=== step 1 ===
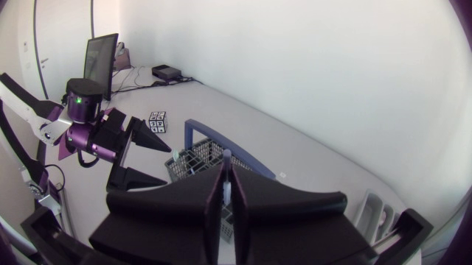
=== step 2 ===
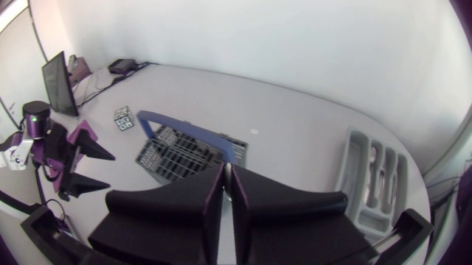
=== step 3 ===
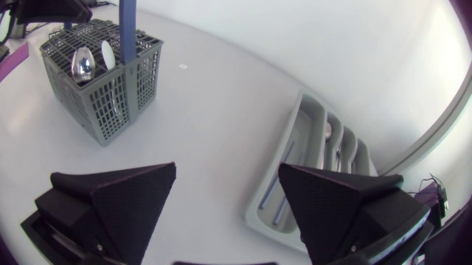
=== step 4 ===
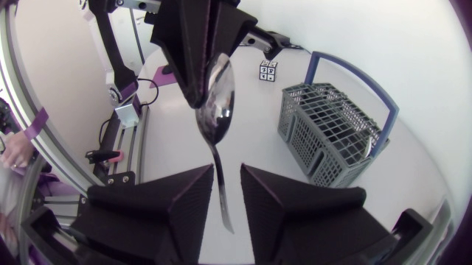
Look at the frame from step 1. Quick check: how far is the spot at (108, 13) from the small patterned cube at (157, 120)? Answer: 98.6 inches
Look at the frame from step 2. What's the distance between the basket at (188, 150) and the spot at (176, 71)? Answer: 23.9 inches
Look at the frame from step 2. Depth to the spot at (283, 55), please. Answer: 22.8 inches
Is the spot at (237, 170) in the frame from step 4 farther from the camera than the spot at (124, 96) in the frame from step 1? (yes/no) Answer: no
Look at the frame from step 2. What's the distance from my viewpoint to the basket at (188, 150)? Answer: 13.6 inches
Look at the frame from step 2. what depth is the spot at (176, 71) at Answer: 32.3 inches
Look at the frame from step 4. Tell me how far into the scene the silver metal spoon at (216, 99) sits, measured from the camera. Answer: 3.1 inches
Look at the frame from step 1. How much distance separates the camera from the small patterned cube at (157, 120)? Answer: 23.0 inches
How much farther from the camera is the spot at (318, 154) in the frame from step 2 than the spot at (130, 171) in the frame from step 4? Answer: 5.9 inches
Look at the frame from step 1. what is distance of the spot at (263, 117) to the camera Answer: 30.0 inches
